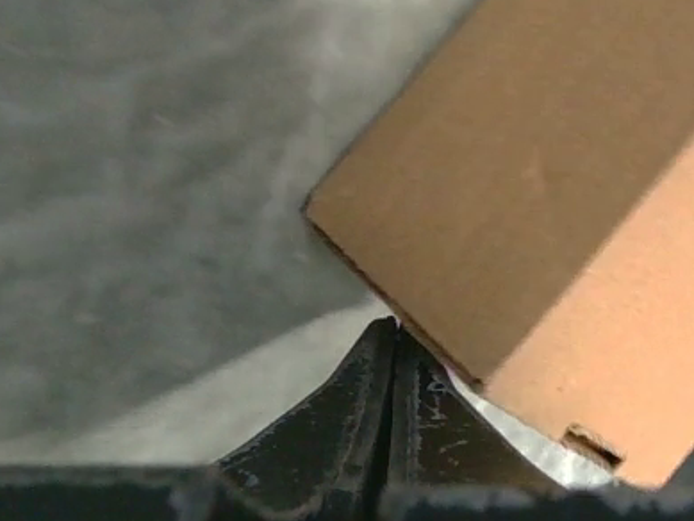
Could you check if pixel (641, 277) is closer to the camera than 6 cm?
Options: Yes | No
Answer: No
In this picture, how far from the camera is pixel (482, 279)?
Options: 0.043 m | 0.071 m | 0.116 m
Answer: 0.116 m
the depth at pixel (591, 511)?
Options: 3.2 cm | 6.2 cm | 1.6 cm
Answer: 3.2 cm
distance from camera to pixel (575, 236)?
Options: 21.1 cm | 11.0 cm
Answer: 11.0 cm
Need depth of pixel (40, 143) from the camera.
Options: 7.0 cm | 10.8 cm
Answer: 10.8 cm
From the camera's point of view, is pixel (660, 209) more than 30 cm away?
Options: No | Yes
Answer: No
